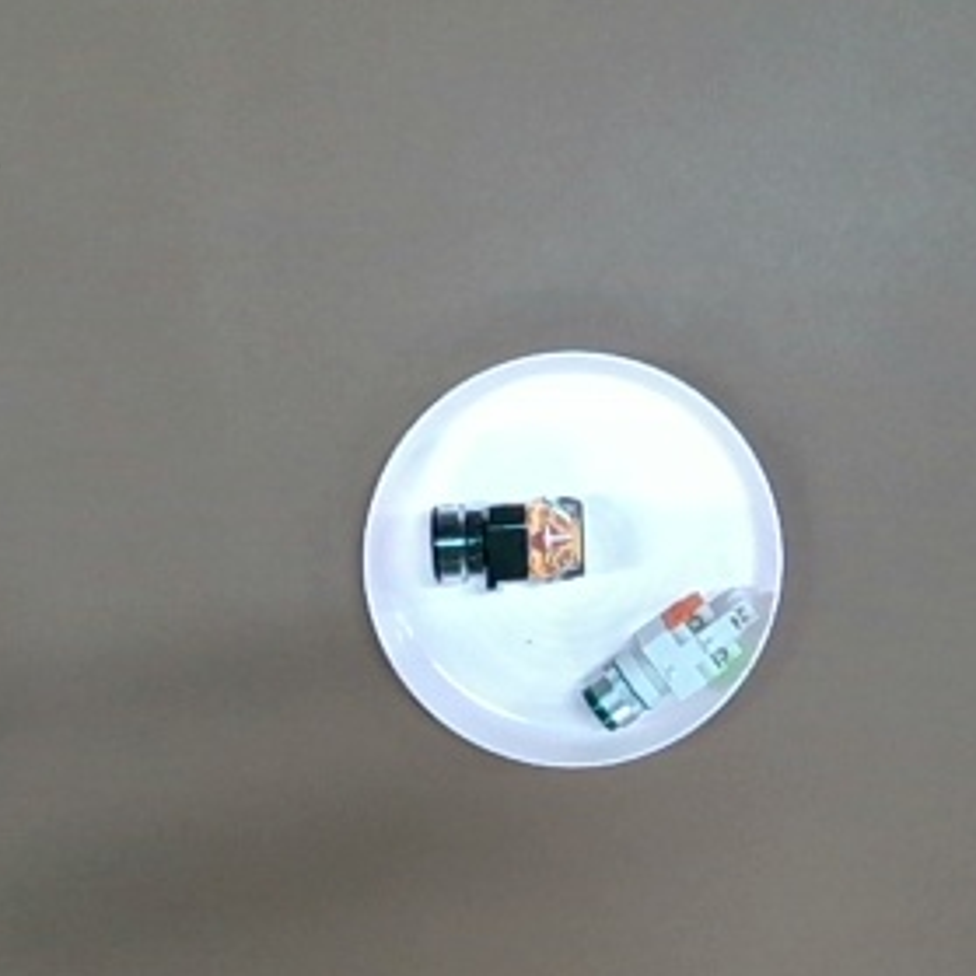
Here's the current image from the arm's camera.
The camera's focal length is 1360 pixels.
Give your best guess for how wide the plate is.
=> about 0.187 m
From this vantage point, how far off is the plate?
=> about 0.621 m
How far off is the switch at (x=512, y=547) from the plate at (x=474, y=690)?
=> about 0.071 m
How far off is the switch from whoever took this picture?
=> about 0.599 m
